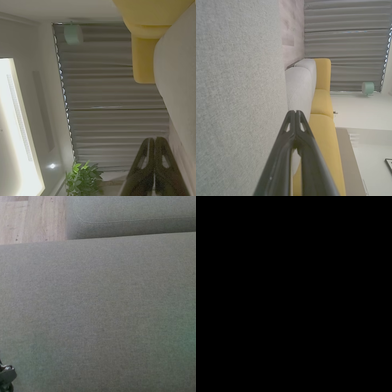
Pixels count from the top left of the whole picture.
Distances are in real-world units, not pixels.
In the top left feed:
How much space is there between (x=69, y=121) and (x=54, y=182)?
4.024 feet

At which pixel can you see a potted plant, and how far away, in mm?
(83, 181), 3419 mm

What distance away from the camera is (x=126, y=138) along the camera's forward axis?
4012 mm

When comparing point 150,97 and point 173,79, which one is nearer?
point 173,79

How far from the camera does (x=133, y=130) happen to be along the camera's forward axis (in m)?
3.941

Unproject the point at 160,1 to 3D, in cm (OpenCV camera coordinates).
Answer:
(23.7, -37.2, 77.4)

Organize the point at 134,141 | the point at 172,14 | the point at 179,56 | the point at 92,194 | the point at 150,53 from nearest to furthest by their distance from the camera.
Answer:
the point at 179,56 → the point at 172,14 → the point at 150,53 → the point at 92,194 → the point at 134,141

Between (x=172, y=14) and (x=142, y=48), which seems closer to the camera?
(x=172, y=14)

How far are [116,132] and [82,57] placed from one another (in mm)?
1552

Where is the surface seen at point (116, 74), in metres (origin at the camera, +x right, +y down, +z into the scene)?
(0.347, -0.432, 3.803)

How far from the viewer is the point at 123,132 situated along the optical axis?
13.115ft

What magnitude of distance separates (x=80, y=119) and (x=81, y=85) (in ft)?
2.246

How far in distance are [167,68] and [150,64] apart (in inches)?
69.72

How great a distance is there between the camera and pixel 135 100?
3.810 m

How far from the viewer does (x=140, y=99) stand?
378.2cm

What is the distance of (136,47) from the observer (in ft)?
8.973

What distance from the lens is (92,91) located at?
13.038 feet

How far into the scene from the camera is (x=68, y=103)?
4.136 metres
